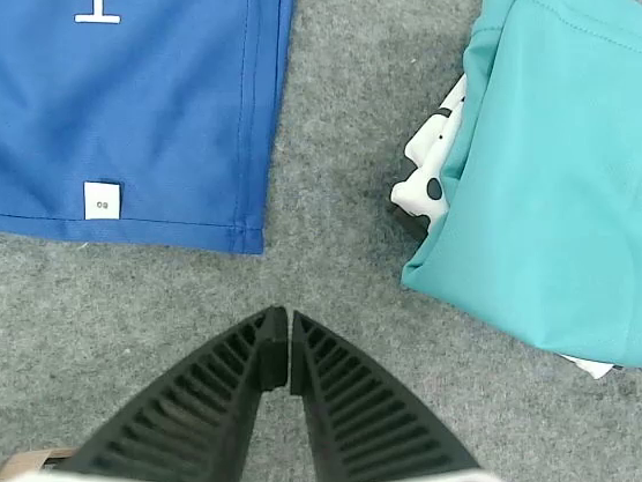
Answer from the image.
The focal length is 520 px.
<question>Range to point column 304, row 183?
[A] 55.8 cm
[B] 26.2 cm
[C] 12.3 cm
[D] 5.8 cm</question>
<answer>[B] 26.2 cm</answer>
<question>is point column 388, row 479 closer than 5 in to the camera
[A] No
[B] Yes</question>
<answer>[B] Yes</answer>
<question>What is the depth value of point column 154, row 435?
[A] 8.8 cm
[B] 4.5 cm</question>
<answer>[A] 8.8 cm</answer>
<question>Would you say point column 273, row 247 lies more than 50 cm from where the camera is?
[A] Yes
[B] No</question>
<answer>[B] No</answer>
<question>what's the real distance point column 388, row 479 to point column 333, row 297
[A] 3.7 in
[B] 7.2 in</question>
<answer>[B] 7.2 in</answer>
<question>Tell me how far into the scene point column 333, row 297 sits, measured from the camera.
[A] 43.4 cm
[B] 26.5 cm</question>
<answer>[B] 26.5 cm</answer>
